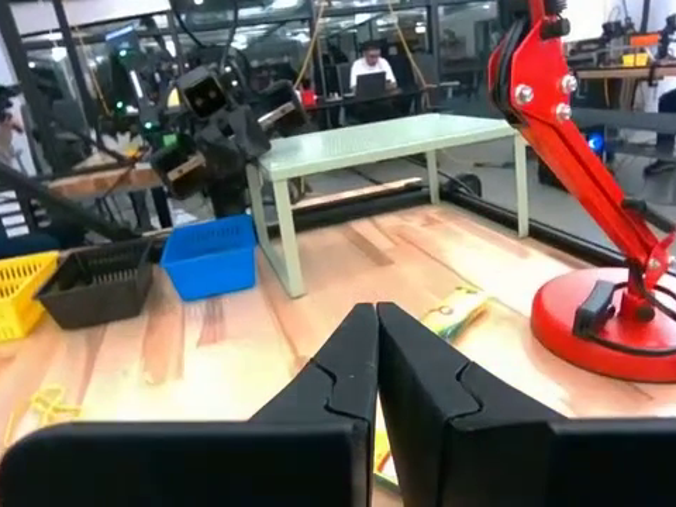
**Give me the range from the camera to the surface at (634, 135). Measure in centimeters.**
323.0 centimeters

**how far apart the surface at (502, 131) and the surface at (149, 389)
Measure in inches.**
18.6 inches

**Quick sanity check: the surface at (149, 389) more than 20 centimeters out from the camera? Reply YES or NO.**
YES

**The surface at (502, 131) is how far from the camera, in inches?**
21.5 inches

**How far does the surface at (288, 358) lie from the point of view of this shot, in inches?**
16.6 inches

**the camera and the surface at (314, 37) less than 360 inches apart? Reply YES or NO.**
YES

